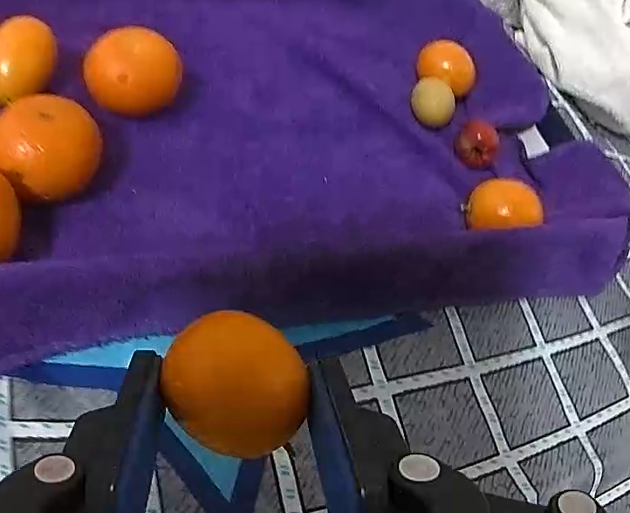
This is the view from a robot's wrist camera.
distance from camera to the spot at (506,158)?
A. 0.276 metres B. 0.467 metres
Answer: A. 0.276 metres
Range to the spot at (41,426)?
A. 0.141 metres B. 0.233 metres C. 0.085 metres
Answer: A. 0.141 metres
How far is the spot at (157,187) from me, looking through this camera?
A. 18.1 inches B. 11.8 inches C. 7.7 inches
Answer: C. 7.7 inches
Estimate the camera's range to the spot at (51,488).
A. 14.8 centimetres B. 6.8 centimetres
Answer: B. 6.8 centimetres
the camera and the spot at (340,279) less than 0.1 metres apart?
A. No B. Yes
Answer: A. No
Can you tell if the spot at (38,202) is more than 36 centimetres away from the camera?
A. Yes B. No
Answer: B. No
